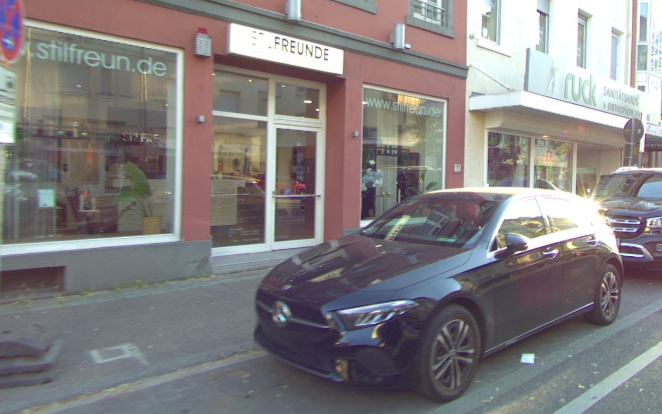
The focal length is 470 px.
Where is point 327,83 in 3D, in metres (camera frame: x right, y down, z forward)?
(-0.05, -2.17, 8.42)

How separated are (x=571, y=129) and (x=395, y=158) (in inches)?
216

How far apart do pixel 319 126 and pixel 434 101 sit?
3195 millimetres

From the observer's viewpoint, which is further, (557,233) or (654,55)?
(654,55)

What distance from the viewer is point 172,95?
667 centimetres

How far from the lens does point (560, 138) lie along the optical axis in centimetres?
1272

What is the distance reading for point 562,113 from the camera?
35.3 feet

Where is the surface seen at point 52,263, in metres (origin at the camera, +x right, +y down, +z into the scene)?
(-3.15, 0.61, 5.53)

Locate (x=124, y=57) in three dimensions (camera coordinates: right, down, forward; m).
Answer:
(-2.97, -2.08, 6.80)

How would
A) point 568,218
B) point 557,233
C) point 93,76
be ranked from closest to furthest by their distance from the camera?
point 557,233, point 568,218, point 93,76

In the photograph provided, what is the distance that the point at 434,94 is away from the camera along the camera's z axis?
9.52 meters

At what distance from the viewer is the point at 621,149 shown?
51.6 feet

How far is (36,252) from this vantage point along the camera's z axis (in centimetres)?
544

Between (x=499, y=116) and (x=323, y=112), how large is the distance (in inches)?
171

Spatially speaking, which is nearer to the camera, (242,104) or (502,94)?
(502,94)

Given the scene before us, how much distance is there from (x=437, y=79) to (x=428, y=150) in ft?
5.16

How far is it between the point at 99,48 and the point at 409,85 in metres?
5.33

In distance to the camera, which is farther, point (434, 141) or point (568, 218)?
point (434, 141)

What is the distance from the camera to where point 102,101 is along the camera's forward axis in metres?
10.0

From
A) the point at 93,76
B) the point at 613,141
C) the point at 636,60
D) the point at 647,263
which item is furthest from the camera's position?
the point at 636,60

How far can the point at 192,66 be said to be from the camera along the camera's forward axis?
6.38 meters

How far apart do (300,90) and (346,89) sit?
1552 mm

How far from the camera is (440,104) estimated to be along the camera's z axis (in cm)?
1031
